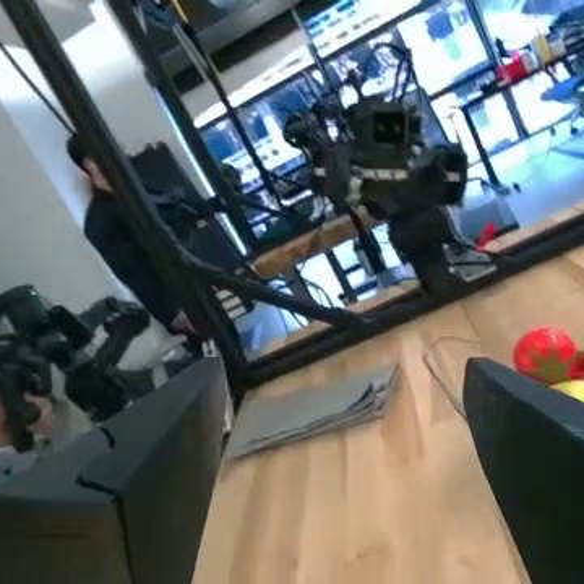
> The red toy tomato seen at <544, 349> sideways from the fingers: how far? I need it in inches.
right by 7.7in
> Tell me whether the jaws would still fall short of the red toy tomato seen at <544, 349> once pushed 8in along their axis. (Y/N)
Y
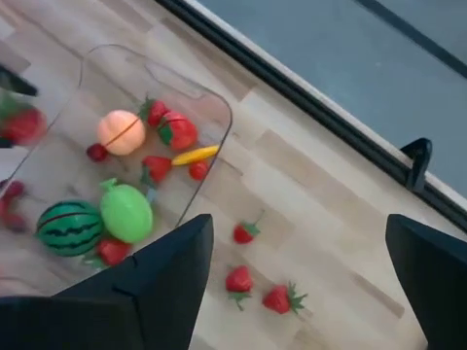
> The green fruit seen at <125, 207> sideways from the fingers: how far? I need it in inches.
left by 7.3in
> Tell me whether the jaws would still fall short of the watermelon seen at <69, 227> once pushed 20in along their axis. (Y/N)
N
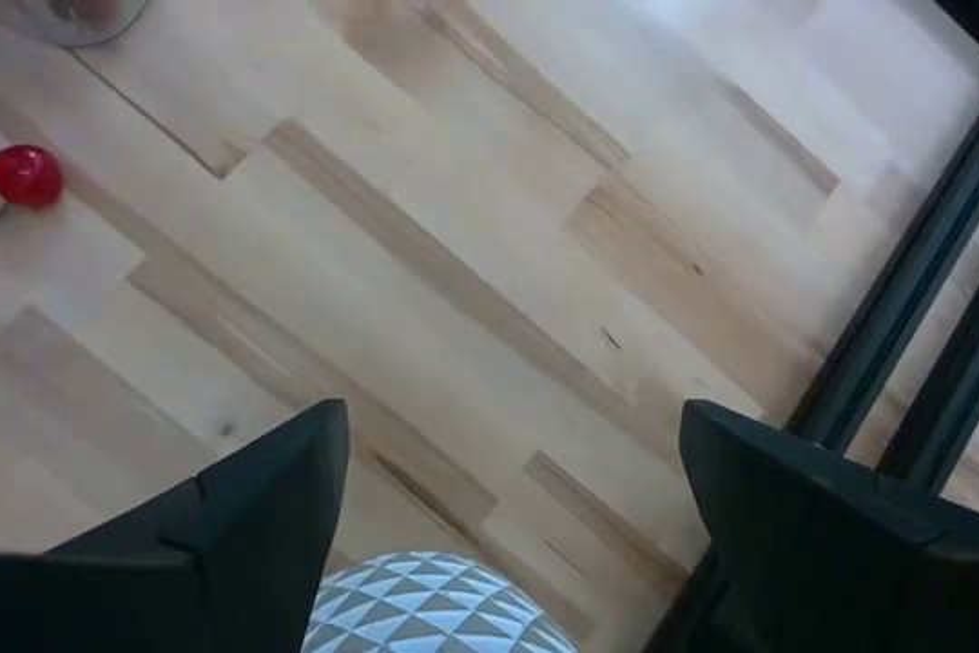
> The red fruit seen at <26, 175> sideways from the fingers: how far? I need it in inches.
left by 7.2in
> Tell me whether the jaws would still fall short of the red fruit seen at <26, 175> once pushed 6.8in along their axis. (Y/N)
N
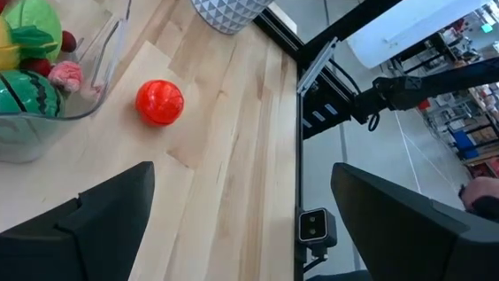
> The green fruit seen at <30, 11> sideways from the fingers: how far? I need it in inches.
left by 6.9in
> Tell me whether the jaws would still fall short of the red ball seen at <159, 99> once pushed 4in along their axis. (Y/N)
Y
